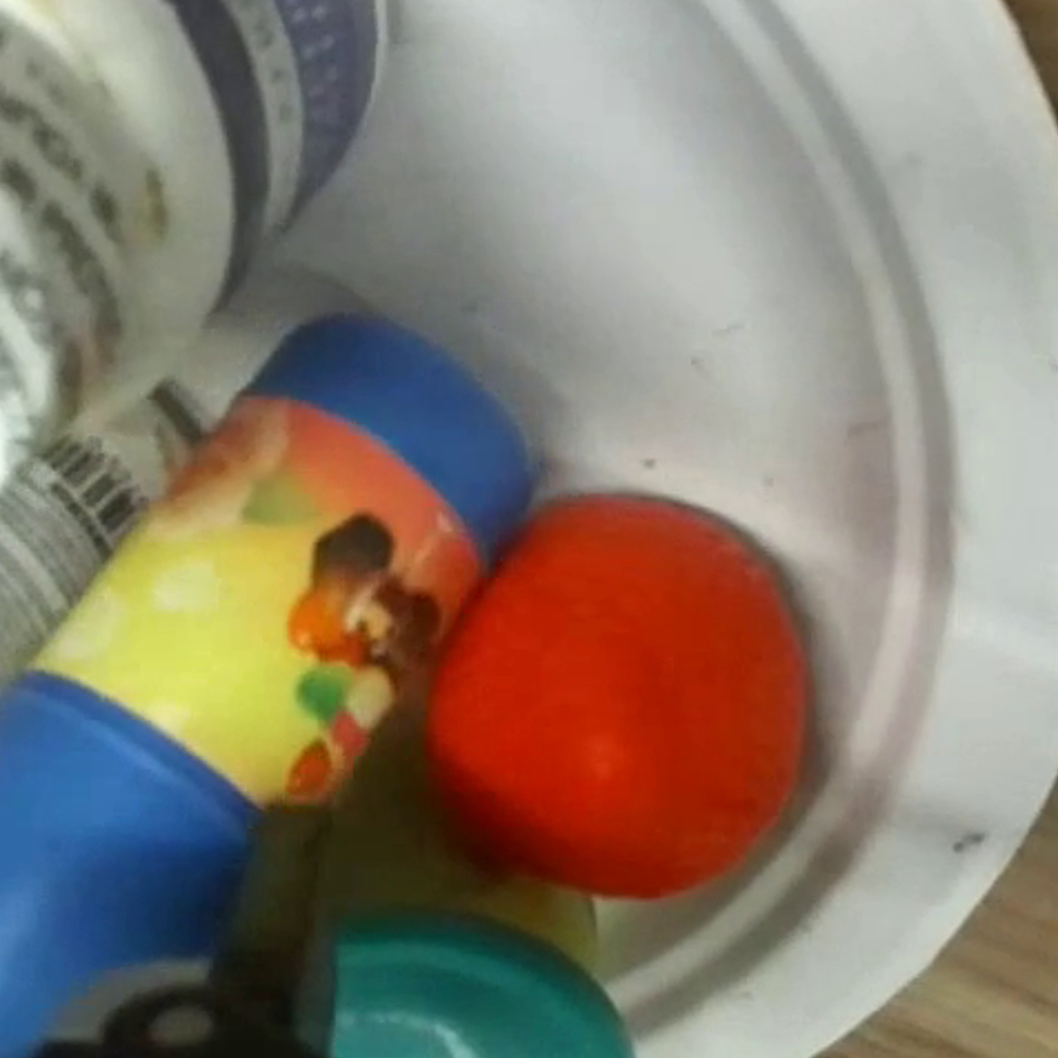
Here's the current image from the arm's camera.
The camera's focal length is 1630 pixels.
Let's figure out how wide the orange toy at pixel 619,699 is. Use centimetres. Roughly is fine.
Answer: 4cm
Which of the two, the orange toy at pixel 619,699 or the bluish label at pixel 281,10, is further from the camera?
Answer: the orange toy
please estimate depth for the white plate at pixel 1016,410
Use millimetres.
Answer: 162mm
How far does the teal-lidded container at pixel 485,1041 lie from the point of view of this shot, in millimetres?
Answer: 173mm
